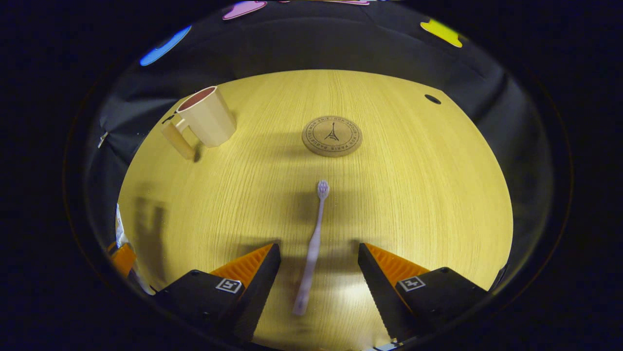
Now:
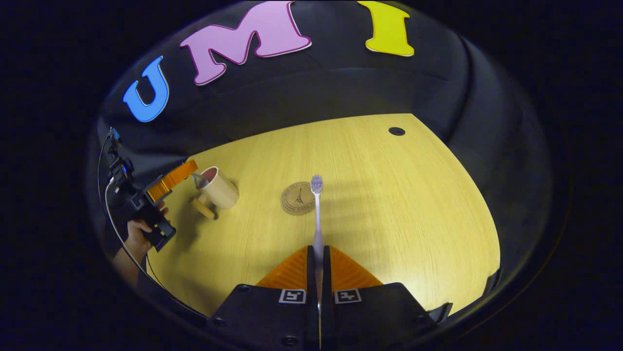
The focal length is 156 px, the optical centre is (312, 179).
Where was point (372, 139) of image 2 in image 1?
[411, 98]
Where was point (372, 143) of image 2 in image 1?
[411, 101]
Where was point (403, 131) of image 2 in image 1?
[438, 101]
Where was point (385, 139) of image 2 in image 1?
[423, 102]
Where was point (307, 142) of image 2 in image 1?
[335, 84]
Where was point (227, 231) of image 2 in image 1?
[209, 177]
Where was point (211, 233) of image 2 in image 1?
[185, 181]
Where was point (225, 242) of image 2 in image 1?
[203, 193]
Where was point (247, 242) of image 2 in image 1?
[241, 193]
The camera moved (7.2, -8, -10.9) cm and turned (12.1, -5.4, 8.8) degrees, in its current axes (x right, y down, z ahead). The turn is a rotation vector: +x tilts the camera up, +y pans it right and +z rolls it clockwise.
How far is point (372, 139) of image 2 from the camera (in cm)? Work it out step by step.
In image 1: (411, 98)
Lens distortion: too large to triangulate
Estimated depth ≈ 43.4 cm
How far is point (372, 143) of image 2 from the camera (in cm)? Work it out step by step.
In image 1: (411, 101)
Lens distortion: too large to triangulate
Estimated depth ≈ 42.3 cm
